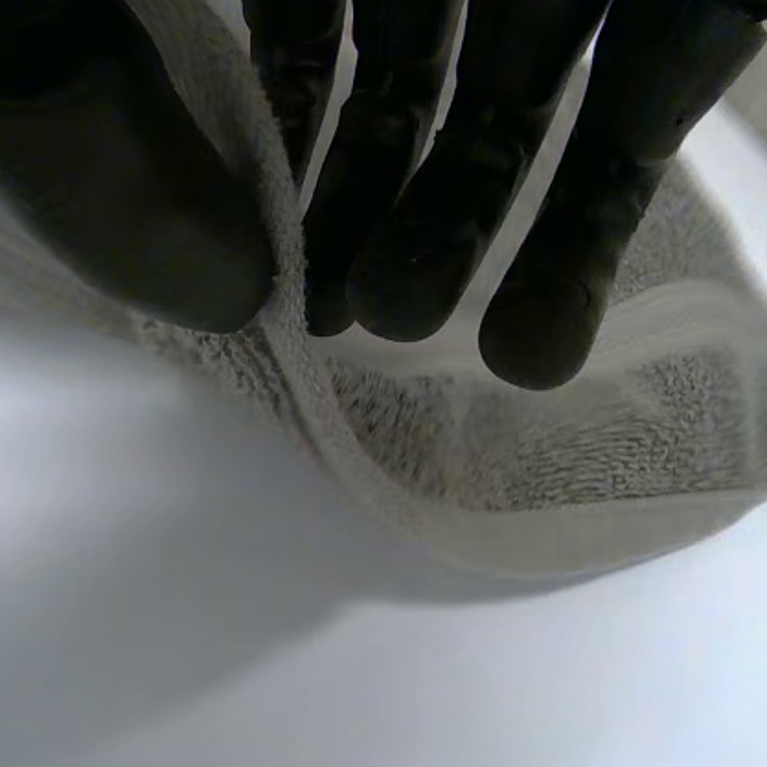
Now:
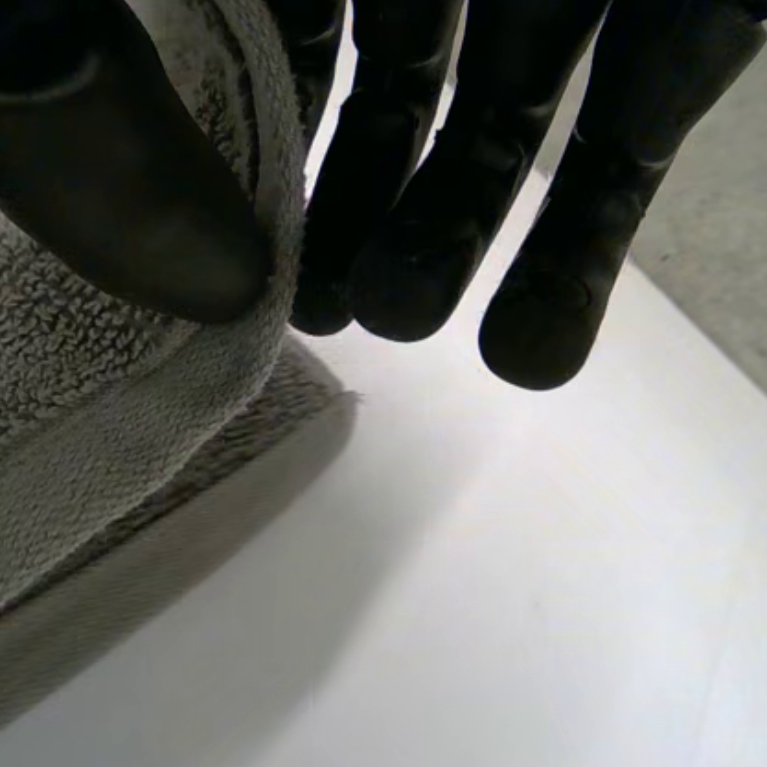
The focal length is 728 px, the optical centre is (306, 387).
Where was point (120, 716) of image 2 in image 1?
out of view
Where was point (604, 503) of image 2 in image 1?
out of view
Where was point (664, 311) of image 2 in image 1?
out of view
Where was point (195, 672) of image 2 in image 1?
out of view
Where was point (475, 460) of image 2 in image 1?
out of view
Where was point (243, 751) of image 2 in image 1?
out of view
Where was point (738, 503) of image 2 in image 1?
out of view
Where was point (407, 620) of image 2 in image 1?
out of view
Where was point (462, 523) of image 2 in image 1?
out of view
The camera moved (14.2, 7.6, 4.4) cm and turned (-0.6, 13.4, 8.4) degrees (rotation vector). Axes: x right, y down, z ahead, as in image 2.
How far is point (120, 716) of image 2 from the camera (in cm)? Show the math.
Same point in image 1: out of view, so can't triangulate
Estimated depth ≈ 14.5 cm
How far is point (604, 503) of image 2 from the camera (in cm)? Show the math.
Same point in image 1: out of view, so can't triangulate
Estimated depth ≈ 29.5 cm
